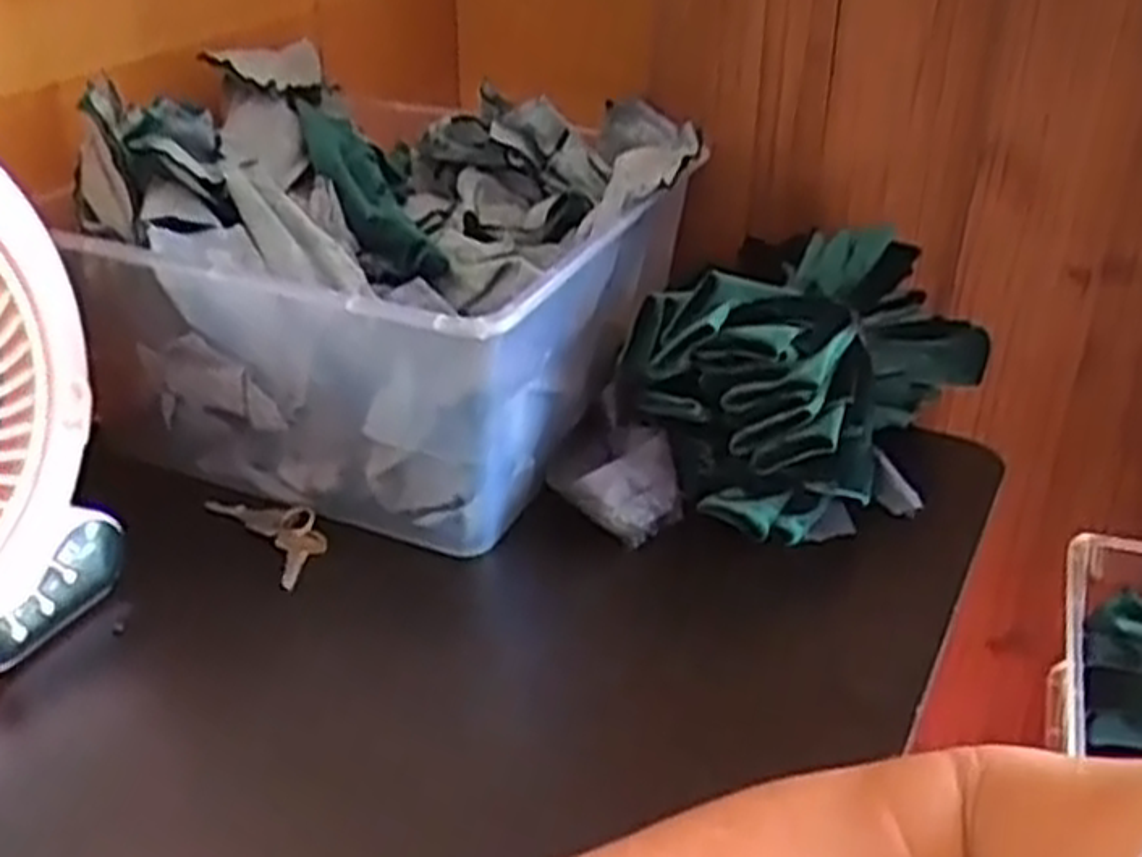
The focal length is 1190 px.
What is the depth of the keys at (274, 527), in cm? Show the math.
Edges: (205, 501), (292, 591)
Actual span ≈ 6.4 cm
Apparent span = √((292 − 205)² + (591 − 501)²) = 125 px
Depth = focal length × actual span / apparent span = 1190 × 6.4 / 125 = 60.9 cm
